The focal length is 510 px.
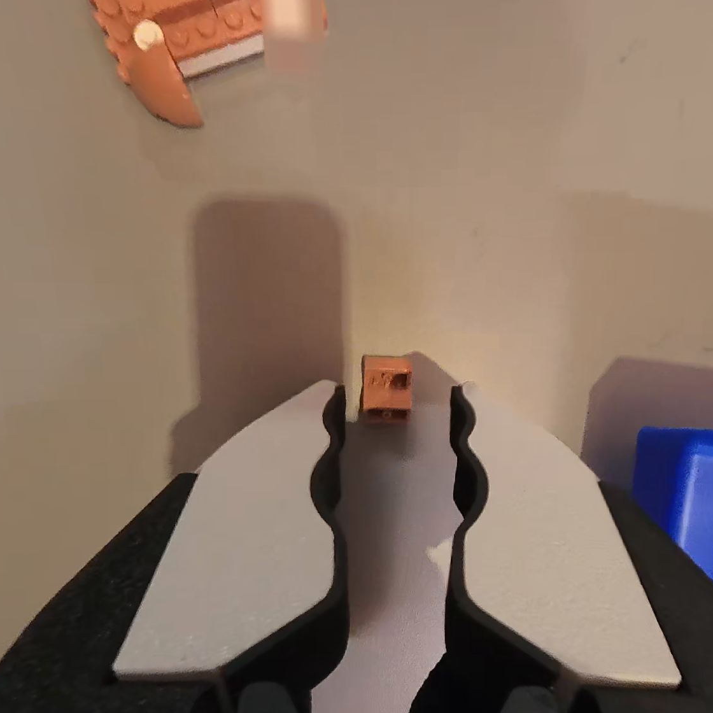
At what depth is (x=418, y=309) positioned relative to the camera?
18.1 centimetres

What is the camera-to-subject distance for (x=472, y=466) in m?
0.095

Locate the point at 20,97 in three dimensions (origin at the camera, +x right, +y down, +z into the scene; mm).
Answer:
(-103, -77, 183)

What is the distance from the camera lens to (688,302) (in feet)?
0.595

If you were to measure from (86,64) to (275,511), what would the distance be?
0.547ft

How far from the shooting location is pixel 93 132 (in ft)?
0.599

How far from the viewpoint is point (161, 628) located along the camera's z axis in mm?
65

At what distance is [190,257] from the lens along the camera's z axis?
181 millimetres

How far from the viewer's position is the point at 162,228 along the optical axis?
18.2 cm

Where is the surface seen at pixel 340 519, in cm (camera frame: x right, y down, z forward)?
(-0.5, 6.0, 17.7)

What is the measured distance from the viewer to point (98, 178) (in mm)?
182

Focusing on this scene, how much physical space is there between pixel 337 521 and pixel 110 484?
0.078 metres

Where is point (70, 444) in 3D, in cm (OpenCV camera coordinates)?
(-9.4, 3.2, 17.8)

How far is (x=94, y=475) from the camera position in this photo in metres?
0.177
